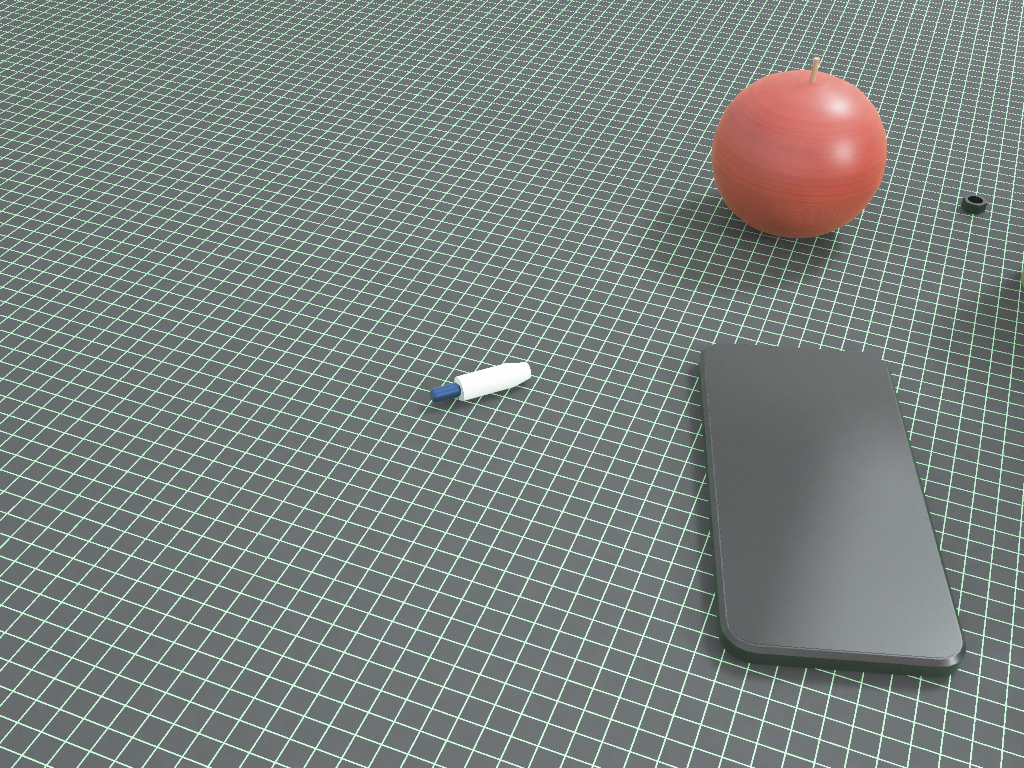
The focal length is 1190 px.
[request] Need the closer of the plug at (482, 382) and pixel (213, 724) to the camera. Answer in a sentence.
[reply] Checking the plug at (482, 382) against pixel (213, 724), the one with less depth is pixel (213, 724).
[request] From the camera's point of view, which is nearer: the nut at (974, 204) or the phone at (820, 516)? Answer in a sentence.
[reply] When the nut at (974, 204) and the phone at (820, 516) are compared by distance to the camera, the closer is the phone.
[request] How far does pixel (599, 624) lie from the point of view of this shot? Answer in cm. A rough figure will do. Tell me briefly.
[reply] From the lens, pixel (599, 624) is about 36cm away.
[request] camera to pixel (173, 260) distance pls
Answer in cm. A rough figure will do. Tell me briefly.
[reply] The scene depth at pixel (173, 260) is 51cm.
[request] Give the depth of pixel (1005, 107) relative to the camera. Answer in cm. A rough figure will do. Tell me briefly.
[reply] Pixel (1005, 107) sits 65cm from the camera.
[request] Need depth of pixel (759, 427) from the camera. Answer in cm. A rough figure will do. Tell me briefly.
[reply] The estimated depth of pixel (759, 427) from the camera is 42cm.
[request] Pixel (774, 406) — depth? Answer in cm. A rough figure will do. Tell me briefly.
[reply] The camera is separated from pixel (774, 406) by 43cm.
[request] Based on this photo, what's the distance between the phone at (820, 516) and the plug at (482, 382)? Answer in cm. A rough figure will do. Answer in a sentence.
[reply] A straight line from the phone at (820, 516) to the plug at (482, 382) would be 13cm long.
